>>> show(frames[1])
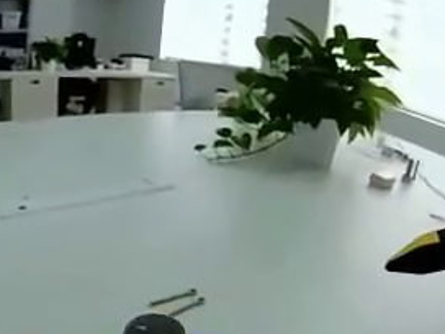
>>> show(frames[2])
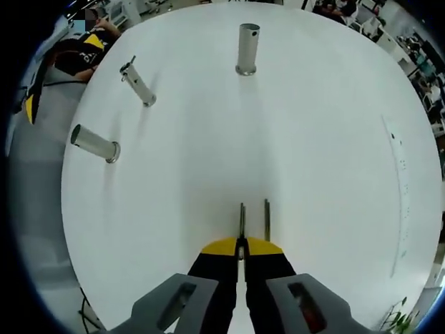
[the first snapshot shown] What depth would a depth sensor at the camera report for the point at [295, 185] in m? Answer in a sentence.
The point at [295, 185] is at a depth of 0.69 m.

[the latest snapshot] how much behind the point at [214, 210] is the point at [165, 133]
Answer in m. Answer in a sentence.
The point at [165, 133] is farther from the camera than the point at [214, 210] by 0.02 m.

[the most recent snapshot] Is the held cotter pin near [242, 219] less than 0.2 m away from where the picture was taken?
yes

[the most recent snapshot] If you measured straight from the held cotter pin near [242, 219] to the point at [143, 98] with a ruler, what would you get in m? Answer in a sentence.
distance from the held cotter pin near [242, 219] to the point at [143, 98] is roughly 0.17 m

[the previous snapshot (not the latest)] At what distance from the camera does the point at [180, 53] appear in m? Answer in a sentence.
Seen from the camera, the point at [180, 53] lies at a depth of 3.96 m.

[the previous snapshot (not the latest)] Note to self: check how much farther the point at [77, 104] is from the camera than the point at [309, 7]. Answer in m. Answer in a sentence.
The extra depth of the point at [77, 104] over the point at [309, 7] is 1.24 m.

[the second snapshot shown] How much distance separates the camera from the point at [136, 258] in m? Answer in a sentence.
The depth of the point at [136, 258] is 0.12 m.

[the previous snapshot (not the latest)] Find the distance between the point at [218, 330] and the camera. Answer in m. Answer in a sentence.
The point at [218, 330] has a depth from the camera of 0.28 m.

